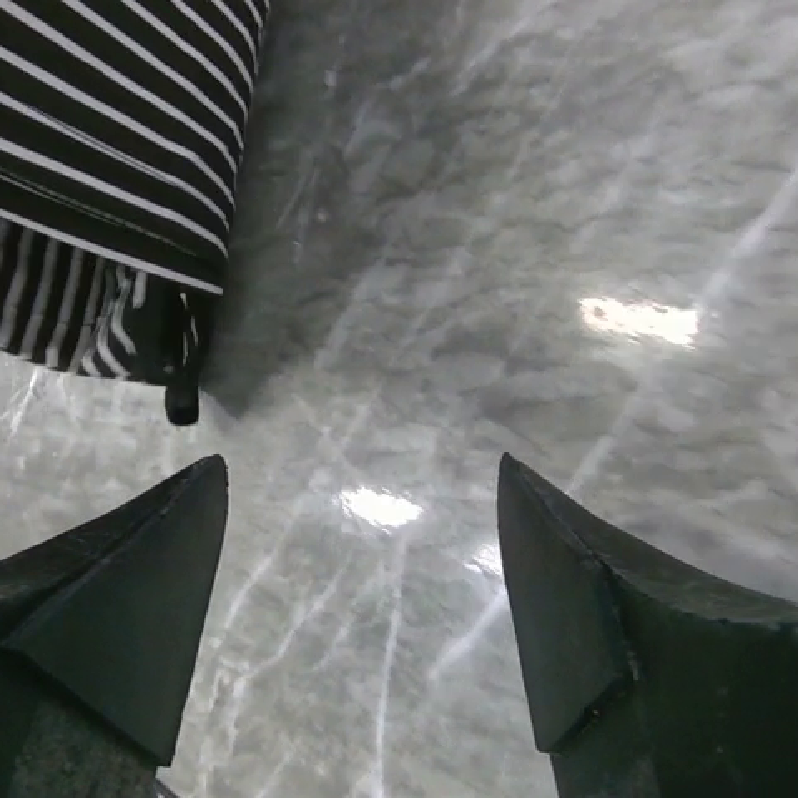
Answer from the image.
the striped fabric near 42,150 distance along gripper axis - 0.089 meters.
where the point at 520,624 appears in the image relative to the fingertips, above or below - Below.
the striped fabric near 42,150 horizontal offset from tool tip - 0.092 meters to the left.
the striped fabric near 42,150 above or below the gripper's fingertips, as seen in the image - Above.
